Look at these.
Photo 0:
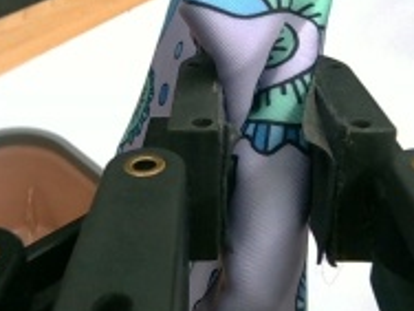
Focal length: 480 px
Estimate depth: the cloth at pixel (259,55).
About 3.7 in.
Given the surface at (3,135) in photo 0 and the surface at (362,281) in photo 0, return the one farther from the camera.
The surface at (362,281) in photo 0.
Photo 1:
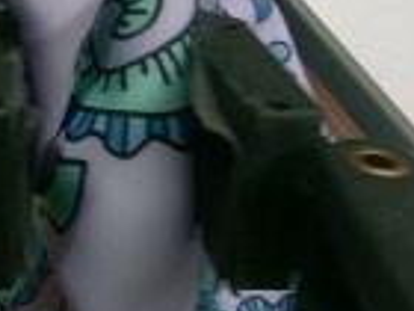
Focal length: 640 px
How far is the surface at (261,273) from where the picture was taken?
About 3.5 in.
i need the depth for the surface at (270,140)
About 3.2 in.
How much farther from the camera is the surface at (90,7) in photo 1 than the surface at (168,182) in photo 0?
0.8 in.
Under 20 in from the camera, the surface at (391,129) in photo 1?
Yes.
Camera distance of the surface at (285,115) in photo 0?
About 3.8 in.
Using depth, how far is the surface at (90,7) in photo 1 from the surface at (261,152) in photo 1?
About 1.3 in.
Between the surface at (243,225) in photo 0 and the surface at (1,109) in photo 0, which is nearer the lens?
The surface at (243,225) in photo 0.
